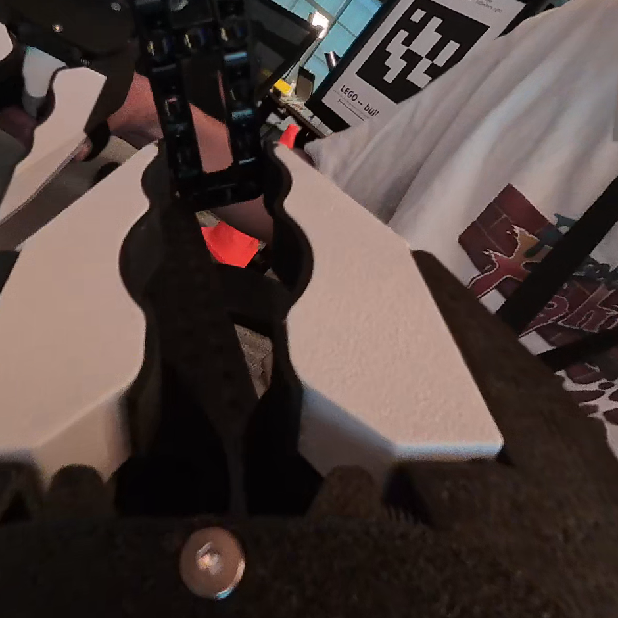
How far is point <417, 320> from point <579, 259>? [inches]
roughly 10.7 in

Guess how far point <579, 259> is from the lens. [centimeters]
roughly 32.2 cm

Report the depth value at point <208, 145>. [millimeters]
roughly 243 mm

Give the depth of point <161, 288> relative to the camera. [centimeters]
roughly 32.4 cm

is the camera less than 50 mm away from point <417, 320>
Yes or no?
no

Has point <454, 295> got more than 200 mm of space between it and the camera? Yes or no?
no

